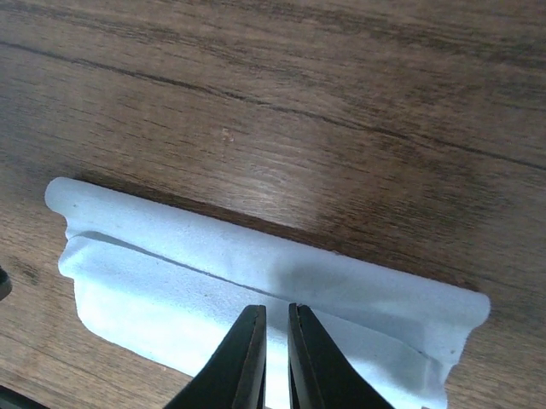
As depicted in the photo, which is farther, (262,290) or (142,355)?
(142,355)

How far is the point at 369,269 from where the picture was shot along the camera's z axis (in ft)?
0.30

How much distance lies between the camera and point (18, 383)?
0.577 feet

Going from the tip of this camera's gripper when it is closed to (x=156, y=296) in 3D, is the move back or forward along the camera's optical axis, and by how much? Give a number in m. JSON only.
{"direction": "forward", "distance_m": 0.019}

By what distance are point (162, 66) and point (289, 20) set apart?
0.125 feet

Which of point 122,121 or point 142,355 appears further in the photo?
point 142,355

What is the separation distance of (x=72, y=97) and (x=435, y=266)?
12.0 cm

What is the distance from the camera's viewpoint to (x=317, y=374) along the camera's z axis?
2.34 inches

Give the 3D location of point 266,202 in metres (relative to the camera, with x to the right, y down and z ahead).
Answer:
(-0.001, -0.001, 0.098)

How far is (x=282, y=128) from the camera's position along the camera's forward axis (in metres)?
0.09

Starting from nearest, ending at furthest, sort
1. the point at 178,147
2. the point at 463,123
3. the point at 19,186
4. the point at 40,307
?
the point at 463,123, the point at 178,147, the point at 19,186, the point at 40,307

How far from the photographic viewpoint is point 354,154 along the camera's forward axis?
86 millimetres

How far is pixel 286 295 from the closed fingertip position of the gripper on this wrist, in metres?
0.009

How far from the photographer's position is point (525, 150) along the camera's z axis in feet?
0.24

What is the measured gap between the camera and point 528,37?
68 mm

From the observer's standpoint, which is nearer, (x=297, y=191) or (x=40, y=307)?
(x=297, y=191)

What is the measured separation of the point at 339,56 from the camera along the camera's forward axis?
0.08m

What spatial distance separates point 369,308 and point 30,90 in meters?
0.13

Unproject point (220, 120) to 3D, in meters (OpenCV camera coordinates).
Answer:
(-0.014, -0.024, 0.094)

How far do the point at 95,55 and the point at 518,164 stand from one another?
117 millimetres

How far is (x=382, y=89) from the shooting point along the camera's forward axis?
7.9 cm

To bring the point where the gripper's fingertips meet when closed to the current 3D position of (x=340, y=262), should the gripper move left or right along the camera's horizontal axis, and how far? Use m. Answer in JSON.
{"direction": "right", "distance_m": 0.018}

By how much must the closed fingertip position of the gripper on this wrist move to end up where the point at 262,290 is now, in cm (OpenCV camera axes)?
(-0.4, -0.8, 0.7)

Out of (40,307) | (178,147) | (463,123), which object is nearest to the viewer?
(463,123)

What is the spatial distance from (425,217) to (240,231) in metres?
0.05

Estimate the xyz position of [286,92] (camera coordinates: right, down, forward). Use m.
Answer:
(0.004, -0.029, 0.086)

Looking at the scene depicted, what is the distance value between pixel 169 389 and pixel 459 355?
0.11 meters
